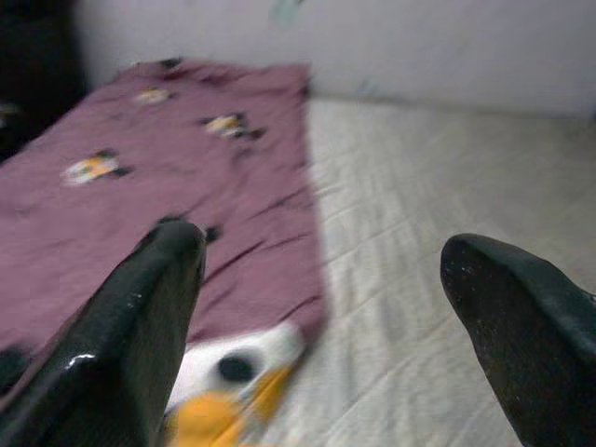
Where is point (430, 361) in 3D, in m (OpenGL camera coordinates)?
(0.176, -0.186, -0.513)

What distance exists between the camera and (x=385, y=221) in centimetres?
77.1

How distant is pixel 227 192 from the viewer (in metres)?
0.793

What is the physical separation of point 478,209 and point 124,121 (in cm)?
92.1

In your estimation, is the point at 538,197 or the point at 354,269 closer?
the point at 354,269

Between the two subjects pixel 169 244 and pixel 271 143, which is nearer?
pixel 169 244

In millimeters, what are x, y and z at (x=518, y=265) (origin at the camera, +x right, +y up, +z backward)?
(42, -8, -74)

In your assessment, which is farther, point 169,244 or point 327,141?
point 327,141

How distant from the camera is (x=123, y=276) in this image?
70 millimetres

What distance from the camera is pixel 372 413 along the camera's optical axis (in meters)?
0.450

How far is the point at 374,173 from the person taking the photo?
0.930 metres

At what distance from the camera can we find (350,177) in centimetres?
90.7

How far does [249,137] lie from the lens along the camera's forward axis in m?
1.008

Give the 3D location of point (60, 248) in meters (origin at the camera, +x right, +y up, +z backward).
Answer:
(-0.395, -0.039, -0.623)

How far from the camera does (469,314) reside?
0.090m

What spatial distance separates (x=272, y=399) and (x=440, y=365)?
234 millimetres

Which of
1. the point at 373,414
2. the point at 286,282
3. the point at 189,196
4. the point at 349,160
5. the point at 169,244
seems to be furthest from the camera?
the point at 349,160

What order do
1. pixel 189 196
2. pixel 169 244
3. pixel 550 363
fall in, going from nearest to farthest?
pixel 550 363
pixel 169 244
pixel 189 196

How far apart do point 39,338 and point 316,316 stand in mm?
350

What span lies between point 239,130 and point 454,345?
75.2 cm

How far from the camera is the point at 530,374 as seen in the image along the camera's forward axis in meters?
0.067

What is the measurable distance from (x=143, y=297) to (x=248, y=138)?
0.973 meters

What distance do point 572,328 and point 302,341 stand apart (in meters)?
0.429
